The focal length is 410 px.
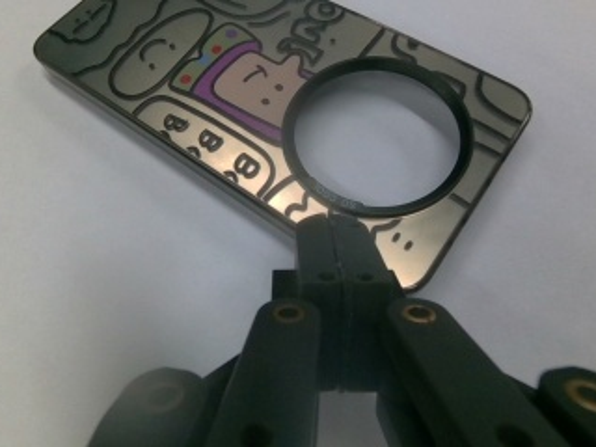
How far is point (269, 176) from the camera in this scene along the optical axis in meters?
0.107

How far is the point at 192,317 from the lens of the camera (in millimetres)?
114

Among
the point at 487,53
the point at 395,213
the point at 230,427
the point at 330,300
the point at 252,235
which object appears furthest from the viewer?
the point at 487,53

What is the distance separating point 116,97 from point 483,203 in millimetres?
117

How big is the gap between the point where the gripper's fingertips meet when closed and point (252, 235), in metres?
0.023

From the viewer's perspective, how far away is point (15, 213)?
0.132 metres

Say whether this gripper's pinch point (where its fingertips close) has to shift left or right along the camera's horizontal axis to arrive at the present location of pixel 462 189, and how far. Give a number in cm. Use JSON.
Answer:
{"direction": "right", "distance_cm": 3.4}

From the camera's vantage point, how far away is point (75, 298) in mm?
119

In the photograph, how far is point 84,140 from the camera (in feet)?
0.464

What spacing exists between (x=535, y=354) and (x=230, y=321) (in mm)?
80

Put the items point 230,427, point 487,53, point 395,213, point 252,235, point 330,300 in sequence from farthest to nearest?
point 487,53 > point 252,235 > point 395,213 > point 330,300 > point 230,427

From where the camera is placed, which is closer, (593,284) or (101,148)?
(593,284)

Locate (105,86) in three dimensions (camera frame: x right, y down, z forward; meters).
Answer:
(-0.062, -0.044, 0.128)

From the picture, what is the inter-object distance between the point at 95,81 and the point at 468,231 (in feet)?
0.412

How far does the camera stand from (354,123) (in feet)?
0.429

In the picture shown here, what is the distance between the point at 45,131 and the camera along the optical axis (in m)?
0.144

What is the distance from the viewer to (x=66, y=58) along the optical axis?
0.451 feet

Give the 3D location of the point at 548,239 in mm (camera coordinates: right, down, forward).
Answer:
(71, 5, 115)

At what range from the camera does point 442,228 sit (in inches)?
3.89

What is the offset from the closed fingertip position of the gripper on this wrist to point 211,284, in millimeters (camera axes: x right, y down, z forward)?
(-32, 11, 5)

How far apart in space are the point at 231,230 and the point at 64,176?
0.208 feet

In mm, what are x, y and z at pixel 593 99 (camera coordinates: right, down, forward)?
(96, -40, 133)

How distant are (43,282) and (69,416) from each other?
40 millimetres

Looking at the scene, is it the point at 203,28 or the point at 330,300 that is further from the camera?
the point at 203,28

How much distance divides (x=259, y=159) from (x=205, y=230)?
3.1 cm

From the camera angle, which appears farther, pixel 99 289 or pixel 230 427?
pixel 99 289

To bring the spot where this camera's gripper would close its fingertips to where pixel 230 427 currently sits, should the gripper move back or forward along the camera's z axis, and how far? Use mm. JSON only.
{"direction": "back", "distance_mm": 70}
